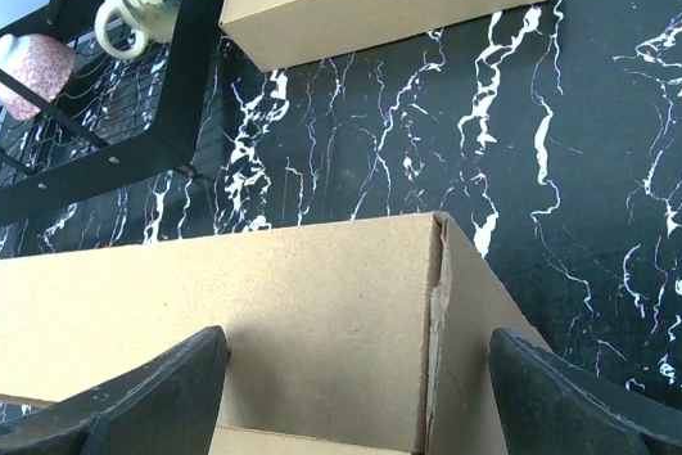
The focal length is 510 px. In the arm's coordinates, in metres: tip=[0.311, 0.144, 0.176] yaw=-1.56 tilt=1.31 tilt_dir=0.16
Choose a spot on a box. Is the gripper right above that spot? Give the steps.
Box: at (293, 13)
Where the gripper would land: (356, 341)
Offset right in the image ~ -0.112 m
Offset up in the image ~ 0.306 m
Image right, in the arm's axes = (cos(yaw), sin(yaw)) = (cos(-1.56), sin(-1.56)) = (0.011, -1.000)
Image up, in the arm's axes = (-sin(yaw), cos(yaw)) = (1.000, 0.011)
Move = offset right * image right + offset up * image up = -0.112 * (0.011, -1.000) + 0.306 * (1.000, 0.011) = (0.305, 0.115) m
New position = tip + move = (0.311, 0.144) + (0.305, 0.115) = (0.616, 0.259) m
Length of the move = sqrt(0.305**2 + 0.115**2) = 0.326 m
Lined up (within 0.02 m)? 0.326 >= 0.02, so no
